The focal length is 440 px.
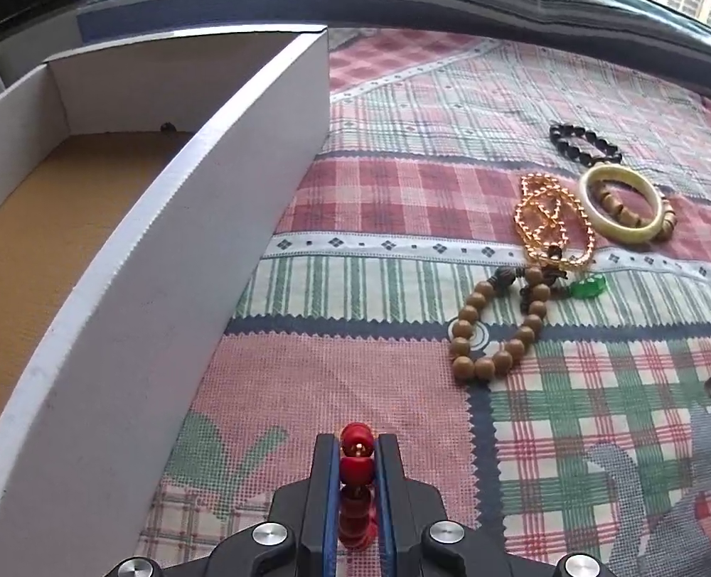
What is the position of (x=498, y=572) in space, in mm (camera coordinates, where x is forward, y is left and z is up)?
(58, -23, -45)

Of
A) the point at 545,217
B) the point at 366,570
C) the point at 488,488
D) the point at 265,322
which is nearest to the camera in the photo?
the point at 366,570

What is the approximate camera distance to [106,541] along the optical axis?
0.136 meters

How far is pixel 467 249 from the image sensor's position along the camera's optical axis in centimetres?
28.3

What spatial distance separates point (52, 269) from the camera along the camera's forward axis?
0.268 m

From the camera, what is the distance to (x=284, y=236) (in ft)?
0.940

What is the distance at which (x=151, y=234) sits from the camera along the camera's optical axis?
153 mm

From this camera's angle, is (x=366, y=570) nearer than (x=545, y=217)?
Yes

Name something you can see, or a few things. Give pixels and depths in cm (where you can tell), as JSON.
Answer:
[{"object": "pale jade bangle", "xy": [627, 204]}, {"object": "green pendant", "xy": [588, 289], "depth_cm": 26.3}, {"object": "brown wooden bead bracelet", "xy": [499, 328]}, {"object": "black bead bracelet", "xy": [584, 141]}, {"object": "patchwork cloth", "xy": [428, 101], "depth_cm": 42.1}, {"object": "white box", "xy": [129, 293], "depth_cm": 14.5}]

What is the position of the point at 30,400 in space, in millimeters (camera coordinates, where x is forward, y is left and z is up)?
(103, 99, -31)

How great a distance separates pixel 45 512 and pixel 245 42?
33.9 centimetres

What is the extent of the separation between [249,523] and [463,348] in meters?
0.140

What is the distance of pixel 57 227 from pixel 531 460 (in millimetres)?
375

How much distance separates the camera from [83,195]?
0.324 m

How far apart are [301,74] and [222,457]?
24.1 cm

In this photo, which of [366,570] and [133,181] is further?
[133,181]

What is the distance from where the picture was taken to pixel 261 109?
226mm

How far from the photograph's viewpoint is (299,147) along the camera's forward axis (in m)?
0.303
